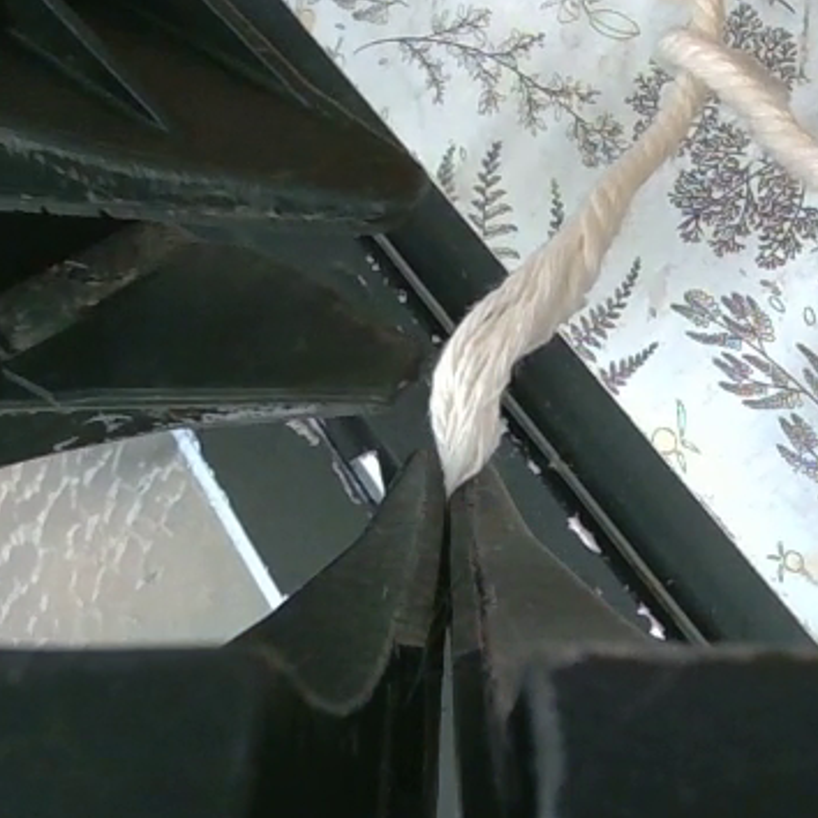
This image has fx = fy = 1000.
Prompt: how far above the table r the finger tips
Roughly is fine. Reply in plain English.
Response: The tool tip's height over the table is 173 mm.

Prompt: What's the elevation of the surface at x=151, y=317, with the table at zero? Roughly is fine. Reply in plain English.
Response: The surface at x=151, y=317 is 179 mm above the table.

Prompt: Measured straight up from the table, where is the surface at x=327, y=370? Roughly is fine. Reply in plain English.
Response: Measured up from the table, the surface at x=327, y=370 is at 165 mm.

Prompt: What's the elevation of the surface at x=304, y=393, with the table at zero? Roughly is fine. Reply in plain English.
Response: Measured up from the table, the surface at x=304, y=393 is at 169 mm.

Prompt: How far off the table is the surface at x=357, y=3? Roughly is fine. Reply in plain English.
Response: The surface at x=357, y=3 is 0 mm above the table.

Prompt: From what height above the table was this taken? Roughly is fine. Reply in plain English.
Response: The lens's height over the table is 295 mm.

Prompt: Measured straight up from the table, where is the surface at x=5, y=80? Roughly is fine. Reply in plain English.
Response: Measured up from the table, the surface at x=5, y=80 is at 215 mm.

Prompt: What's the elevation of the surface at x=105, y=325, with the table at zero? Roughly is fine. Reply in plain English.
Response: Measured up from the table, the surface at x=105, y=325 is at 185 mm.

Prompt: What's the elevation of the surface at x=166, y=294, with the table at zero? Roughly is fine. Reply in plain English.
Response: The surface at x=166, y=294 is 175 mm above the table.

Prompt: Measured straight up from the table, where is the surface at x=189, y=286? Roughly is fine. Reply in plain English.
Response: Relative to the table, the height of the surface at x=189, y=286 is 171 mm.

